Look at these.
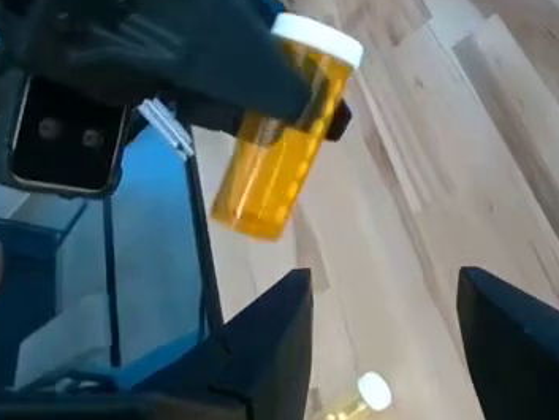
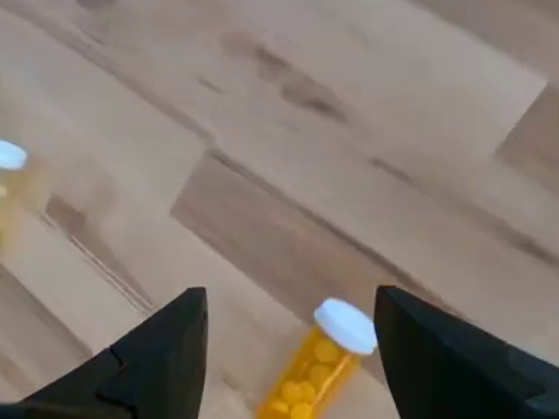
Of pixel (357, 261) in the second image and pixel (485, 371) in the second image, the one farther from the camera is pixel (357, 261) in the second image.
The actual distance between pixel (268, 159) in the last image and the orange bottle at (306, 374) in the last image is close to 9.3 centimetres.
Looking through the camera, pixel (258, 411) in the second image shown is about 21.6 centimetres away.
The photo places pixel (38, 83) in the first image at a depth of 17.6 centimetres.
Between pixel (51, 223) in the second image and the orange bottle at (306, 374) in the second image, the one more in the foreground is the orange bottle at (306, 374) in the second image.
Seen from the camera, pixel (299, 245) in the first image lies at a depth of 47.0 centimetres.
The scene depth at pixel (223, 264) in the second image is 21.7 centimetres.
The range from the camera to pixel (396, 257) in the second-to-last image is 39.5 centimetres.
